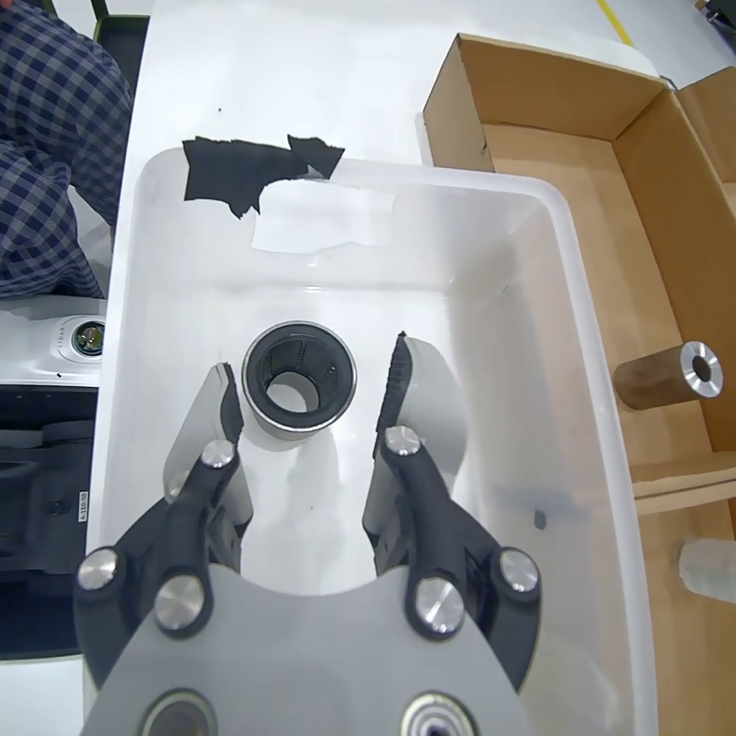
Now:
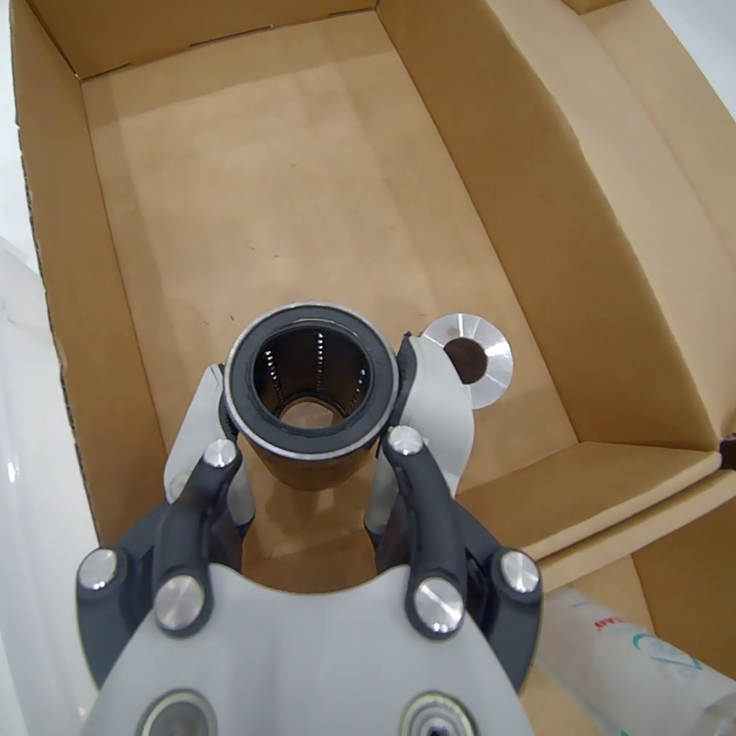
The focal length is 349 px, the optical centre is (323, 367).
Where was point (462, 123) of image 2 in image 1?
[670, 235]
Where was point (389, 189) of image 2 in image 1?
[617, 259]
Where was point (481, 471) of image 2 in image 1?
[660, 452]
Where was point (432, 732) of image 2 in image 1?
on the gripper
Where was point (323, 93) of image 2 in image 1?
[581, 185]
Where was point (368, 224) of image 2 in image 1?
[605, 276]
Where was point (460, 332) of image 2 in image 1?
[697, 352]
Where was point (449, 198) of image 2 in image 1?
[650, 277]
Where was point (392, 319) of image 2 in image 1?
[616, 340]
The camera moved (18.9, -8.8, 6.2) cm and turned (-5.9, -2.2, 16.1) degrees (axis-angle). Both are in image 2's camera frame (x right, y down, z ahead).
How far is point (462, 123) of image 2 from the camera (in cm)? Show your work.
Match in image 1: (670, 235)
Lens distortion: too large to triangulate
Depth: about 18.5 cm
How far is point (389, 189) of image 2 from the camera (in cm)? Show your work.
Match in image 1: (617, 259)
Lens distortion: too large to triangulate
Depth: about 19.8 cm
